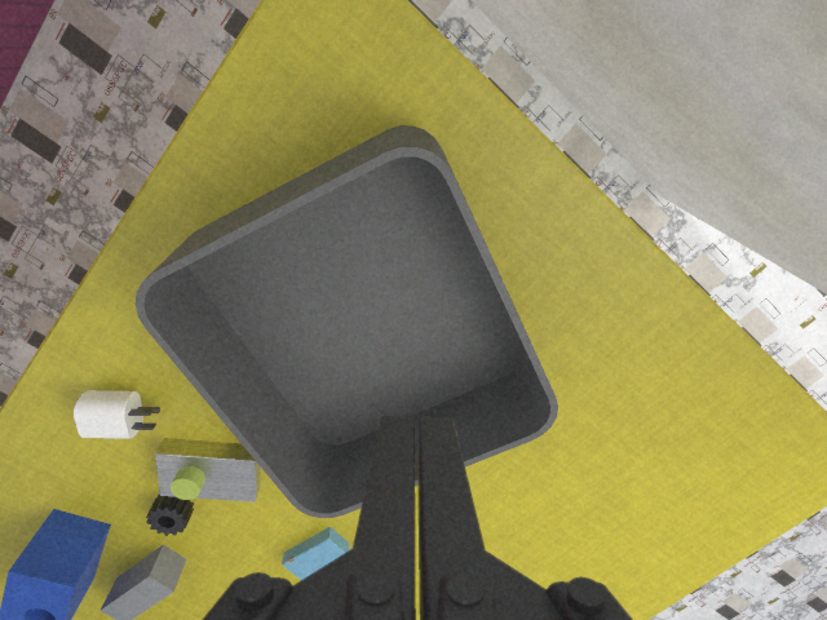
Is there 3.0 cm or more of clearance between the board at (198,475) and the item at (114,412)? no
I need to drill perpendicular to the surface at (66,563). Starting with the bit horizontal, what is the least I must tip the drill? roughly 0 deg
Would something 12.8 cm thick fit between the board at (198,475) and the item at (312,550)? no
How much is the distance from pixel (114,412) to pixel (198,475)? roughly 7.8 cm
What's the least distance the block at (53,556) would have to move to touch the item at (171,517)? roughly 4.6 cm
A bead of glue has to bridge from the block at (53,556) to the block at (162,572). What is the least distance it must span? roughly 1.8 cm
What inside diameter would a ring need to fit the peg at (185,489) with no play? roughly 2.2 cm
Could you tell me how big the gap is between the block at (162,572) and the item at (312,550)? roughly 8.8 cm
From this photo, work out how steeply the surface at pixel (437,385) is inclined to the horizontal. roughly 0 deg
